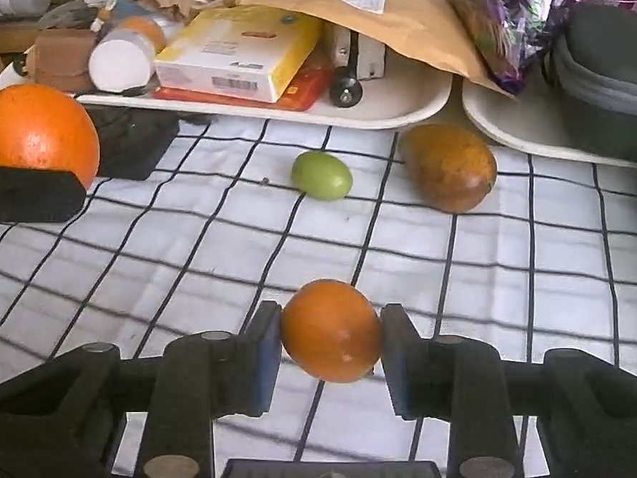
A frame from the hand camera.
How wide is the brown mango, so I know how far to open the claw?
My estimate is 0.048 metres.
will need to grip the small orange located at column 331, row 332, how wide is it
Somewhere near 0.028 metres.
Who's farther from the camera here, the brown mango or the small orange located at column 331, row 332?
That's the brown mango.
